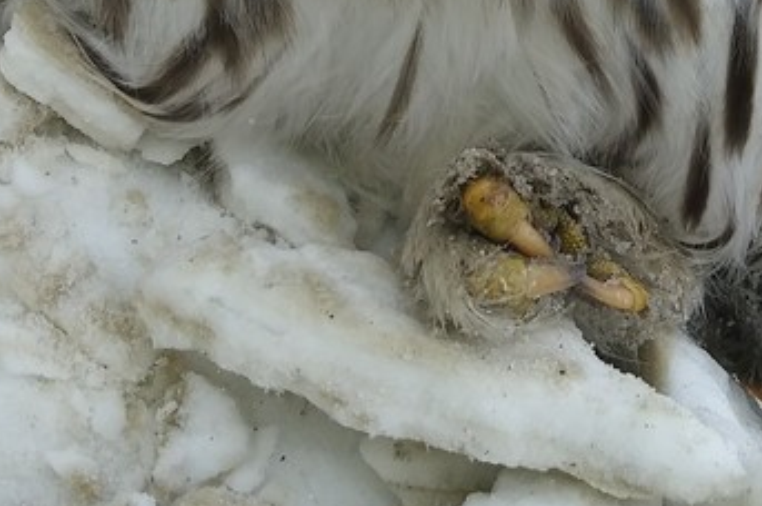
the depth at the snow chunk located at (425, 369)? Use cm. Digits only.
65.1
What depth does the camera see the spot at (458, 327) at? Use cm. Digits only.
66.1
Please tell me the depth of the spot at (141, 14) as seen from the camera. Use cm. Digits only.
73.4
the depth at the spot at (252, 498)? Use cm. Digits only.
64.7
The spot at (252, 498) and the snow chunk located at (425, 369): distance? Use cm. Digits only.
4.9
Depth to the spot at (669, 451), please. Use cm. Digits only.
64.2
